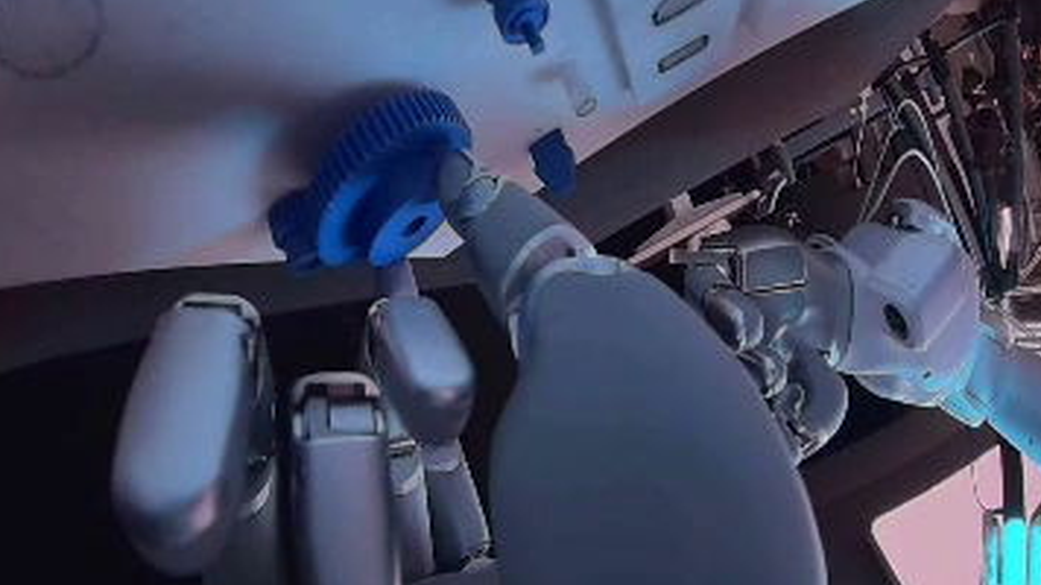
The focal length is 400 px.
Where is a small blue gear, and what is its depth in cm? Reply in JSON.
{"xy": [372, 194], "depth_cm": 11.1}
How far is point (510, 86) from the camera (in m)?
0.131
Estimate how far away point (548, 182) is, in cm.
18.0
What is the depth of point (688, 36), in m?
0.127
